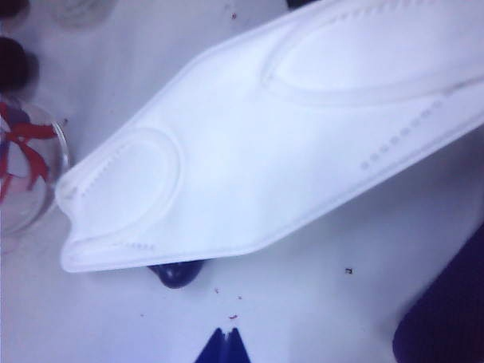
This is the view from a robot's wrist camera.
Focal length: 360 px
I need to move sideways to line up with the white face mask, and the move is 2.1 centimeters right.
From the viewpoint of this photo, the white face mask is 13.2 centimeters away.
